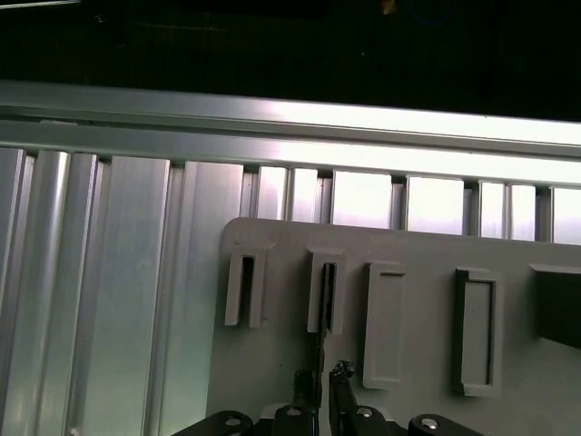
Q1. I'm wondering how far the surface at (484,365) is from the ram at (322,318).
A1. 8.4 centimetres

Q2. What depth does the camera see the ram at (322,318) at?
A2. 15.9 centimetres

Q3. Distance of the surface at (485,250) relative to the surface at (566,217)?
A3. 5.2 centimetres

Q4. Straight-line distance, the surface at (413,219) to the surface at (457,19)?
A4. 104.7 centimetres

Q5. the depth at the surface at (484,365)?
A5. 17.1 centimetres

